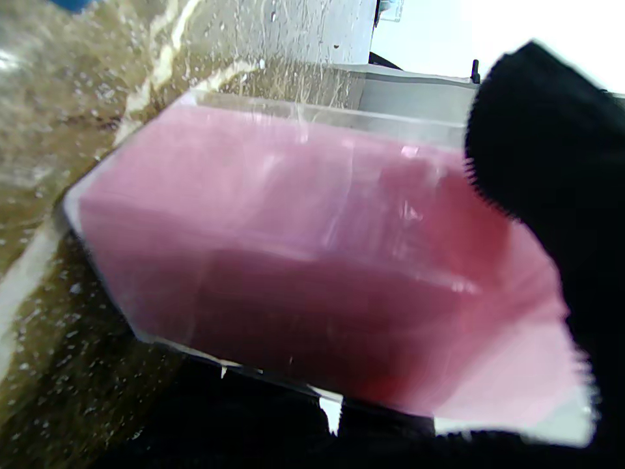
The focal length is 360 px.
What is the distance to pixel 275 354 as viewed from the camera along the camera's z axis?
0.299 feet

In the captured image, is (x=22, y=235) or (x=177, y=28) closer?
(x=22, y=235)

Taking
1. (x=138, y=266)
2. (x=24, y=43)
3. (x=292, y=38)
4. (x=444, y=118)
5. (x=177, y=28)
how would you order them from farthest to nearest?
(x=444, y=118) → (x=292, y=38) → (x=177, y=28) → (x=138, y=266) → (x=24, y=43)

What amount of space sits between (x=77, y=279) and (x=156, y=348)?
2.15 inches

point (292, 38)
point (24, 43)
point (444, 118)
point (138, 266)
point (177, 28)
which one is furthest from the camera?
point (444, 118)

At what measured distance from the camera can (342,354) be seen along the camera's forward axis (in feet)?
0.274

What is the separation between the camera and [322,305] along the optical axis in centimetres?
7.5

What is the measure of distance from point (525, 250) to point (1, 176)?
0.096 meters

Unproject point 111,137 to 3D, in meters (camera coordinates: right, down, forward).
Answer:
(-0.049, -0.024, 0.083)

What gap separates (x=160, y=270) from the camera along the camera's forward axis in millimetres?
80

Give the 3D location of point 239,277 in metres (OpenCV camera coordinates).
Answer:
(-0.016, 0.009, 0.076)

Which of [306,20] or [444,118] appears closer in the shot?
[306,20]

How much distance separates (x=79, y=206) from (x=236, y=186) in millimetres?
34

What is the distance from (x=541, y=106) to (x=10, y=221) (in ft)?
0.317

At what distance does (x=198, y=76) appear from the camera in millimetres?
117

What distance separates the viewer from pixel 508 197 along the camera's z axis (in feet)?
0.216

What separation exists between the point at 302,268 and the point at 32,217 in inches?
2.13

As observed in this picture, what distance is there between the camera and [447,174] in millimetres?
83

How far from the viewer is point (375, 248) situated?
0.070 m

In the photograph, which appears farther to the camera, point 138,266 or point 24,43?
point 138,266

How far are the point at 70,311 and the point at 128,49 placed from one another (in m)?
0.064

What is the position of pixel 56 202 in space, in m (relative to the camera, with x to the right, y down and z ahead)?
(-0.054, -0.007, 0.072)

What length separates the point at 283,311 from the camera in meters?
0.079
